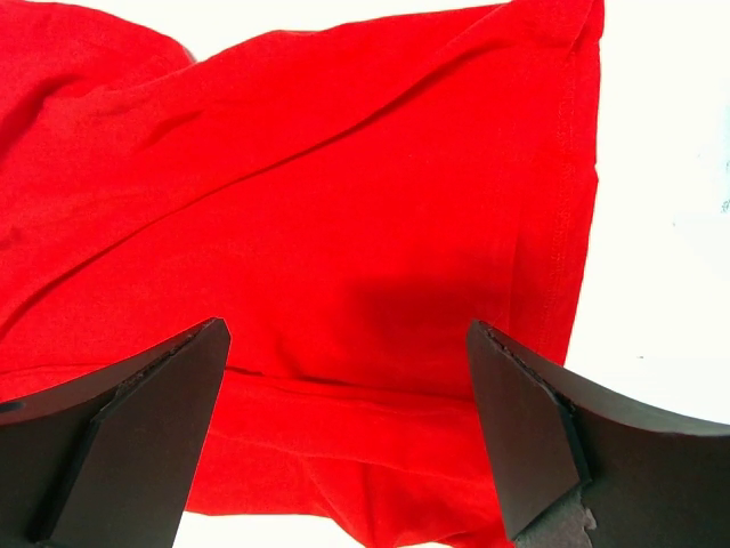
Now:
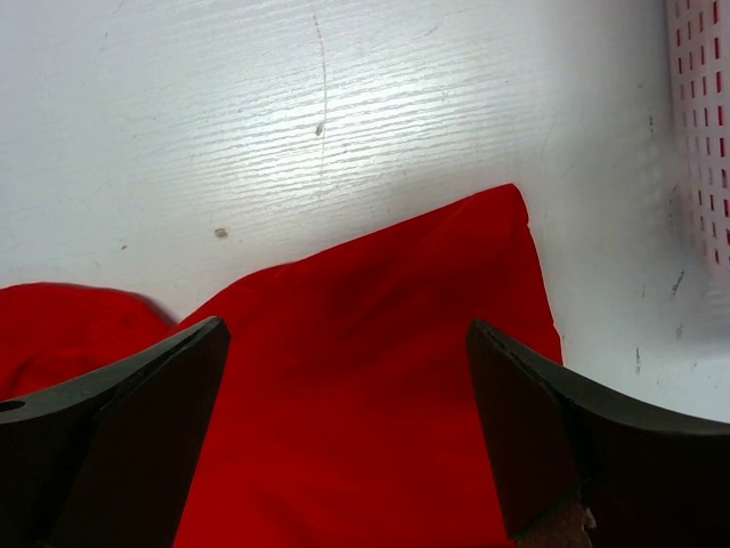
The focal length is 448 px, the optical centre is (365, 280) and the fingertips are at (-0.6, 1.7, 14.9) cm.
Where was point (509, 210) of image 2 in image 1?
[577, 19]
